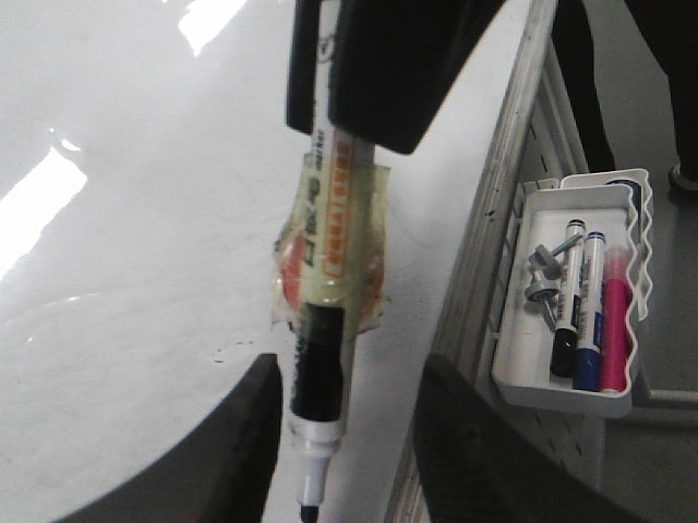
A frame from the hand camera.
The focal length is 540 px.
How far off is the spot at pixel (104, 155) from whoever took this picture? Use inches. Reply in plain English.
The range from the camera to the spot at pixel (104, 155) is 8.9 inches.
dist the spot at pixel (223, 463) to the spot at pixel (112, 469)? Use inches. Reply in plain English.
A string stretched from the spot at pixel (223, 463) to the spot at pixel (112, 469) would measure 4.6 inches.
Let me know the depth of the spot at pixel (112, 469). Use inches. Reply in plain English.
The spot at pixel (112, 469) appears at a camera distance of 6.6 inches.
